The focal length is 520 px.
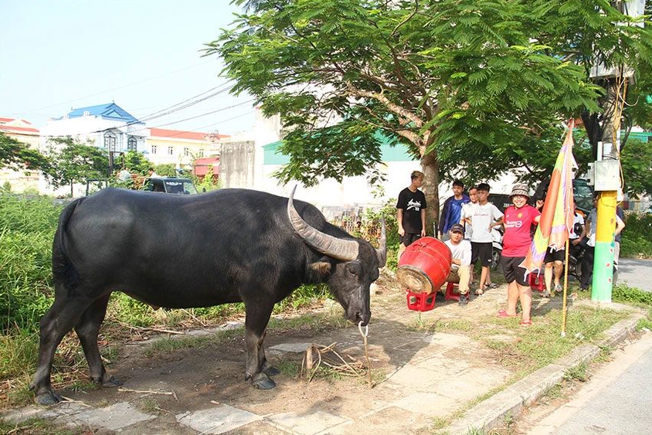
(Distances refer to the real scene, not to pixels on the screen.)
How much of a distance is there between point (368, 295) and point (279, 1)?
18.1 feet

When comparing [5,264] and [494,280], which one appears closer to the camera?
[5,264]

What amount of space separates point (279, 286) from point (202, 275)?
0.68 m

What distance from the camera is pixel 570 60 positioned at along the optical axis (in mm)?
8129

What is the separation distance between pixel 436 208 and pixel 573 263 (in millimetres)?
2814

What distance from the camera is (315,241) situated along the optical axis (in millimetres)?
4555

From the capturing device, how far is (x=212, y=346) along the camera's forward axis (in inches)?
221

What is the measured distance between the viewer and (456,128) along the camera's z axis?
6877mm

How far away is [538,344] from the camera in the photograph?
5.94m

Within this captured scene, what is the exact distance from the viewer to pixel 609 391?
4944mm

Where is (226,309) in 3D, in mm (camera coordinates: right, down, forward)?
(-1303, 1207, 6838)

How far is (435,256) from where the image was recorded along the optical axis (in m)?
7.40

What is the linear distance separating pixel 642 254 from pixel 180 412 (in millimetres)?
16322

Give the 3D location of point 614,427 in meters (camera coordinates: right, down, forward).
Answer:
(2.27, 1.65, 4.10)

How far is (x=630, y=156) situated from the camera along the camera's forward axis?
14388 mm

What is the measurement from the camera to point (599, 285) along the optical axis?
8.06 metres

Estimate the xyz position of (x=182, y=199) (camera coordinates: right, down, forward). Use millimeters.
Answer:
(-1300, -161, 4722)

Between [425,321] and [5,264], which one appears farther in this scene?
[425,321]

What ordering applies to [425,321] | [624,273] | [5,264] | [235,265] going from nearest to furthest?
[235,265]
[5,264]
[425,321]
[624,273]

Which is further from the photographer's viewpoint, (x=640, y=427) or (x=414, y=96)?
(x=414, y=96)

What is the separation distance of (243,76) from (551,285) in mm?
6461

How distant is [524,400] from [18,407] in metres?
4.02

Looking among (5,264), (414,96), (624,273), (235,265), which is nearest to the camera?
(235,265)
